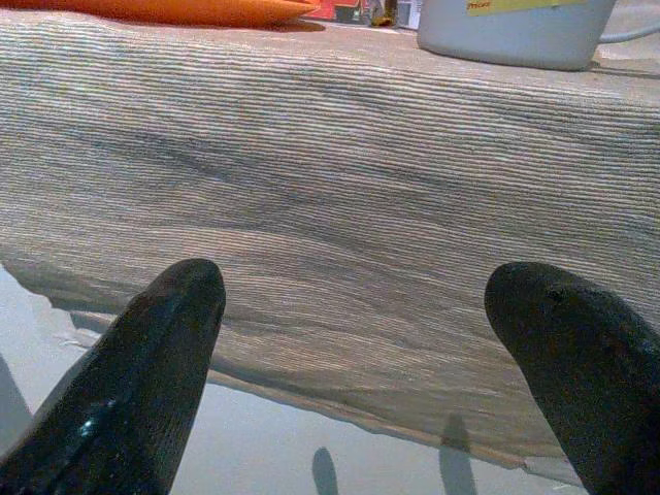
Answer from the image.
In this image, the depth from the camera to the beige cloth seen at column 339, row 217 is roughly 15.4 cm.
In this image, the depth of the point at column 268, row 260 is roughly 17.7 cm.
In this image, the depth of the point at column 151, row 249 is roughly 18.6 cm.
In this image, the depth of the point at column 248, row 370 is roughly 22.9 cm.
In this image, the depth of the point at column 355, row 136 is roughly 13.5 cm.
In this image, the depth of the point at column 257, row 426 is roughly 27.1 cm.
